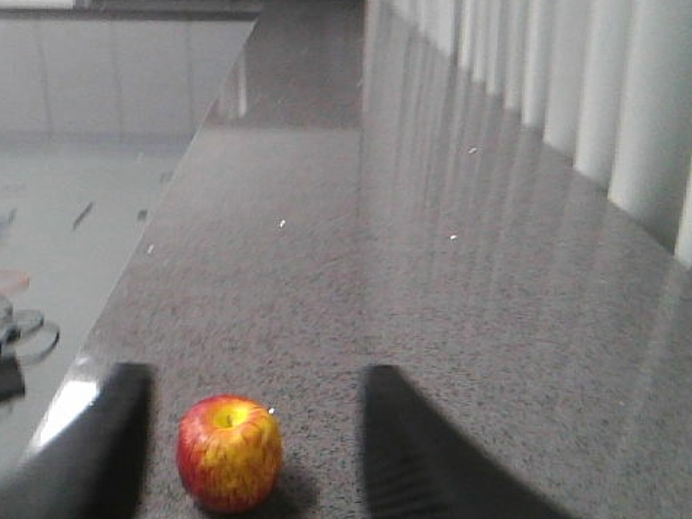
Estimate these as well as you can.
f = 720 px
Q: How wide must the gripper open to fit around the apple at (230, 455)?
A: 2.7 in
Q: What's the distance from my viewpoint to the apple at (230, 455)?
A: 18.1 in
